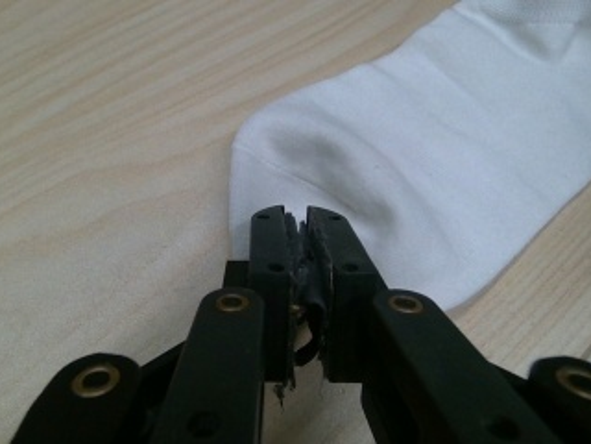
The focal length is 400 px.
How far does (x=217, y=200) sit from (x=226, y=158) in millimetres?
15

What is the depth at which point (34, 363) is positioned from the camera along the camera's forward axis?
3.69 inches

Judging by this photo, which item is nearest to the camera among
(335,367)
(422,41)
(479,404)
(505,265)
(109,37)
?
(479,404)

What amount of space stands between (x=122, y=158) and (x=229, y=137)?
3.5 cm

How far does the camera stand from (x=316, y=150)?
4.55 inches

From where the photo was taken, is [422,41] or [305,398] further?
[422,41]

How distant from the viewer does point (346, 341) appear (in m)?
0.074

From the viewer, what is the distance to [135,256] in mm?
109

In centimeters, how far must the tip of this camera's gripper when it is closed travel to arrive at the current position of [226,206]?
2.4

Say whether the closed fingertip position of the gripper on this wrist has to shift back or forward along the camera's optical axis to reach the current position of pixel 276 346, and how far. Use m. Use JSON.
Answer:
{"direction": "back", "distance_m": 0.041}

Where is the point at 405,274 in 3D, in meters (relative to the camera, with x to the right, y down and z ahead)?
(0.027, 0.013, 0.103)

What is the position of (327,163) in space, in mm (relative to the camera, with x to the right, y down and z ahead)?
(9, -16, 115)

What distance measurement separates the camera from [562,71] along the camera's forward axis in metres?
0.167

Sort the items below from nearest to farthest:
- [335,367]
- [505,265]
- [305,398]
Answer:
1. [335,367]
2. [305,398]
3. [505,265]

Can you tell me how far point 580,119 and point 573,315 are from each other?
0.257 feet

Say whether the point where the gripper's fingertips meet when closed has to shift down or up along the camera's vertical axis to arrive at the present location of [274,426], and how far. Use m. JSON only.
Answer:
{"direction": "down", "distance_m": 0.041}

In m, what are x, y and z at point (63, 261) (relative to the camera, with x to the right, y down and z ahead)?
(-0.064, 0.011, 0.106)

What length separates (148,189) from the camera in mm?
119

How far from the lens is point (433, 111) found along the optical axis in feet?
0.487

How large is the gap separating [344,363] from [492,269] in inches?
2.73

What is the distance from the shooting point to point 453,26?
0.565ft

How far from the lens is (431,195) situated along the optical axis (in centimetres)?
13.2

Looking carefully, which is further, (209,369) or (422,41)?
(422,41)

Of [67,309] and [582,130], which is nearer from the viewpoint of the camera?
[67,309]

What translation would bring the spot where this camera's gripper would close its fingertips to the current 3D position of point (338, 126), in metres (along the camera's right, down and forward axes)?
(0.013, -0.036, 0.010)
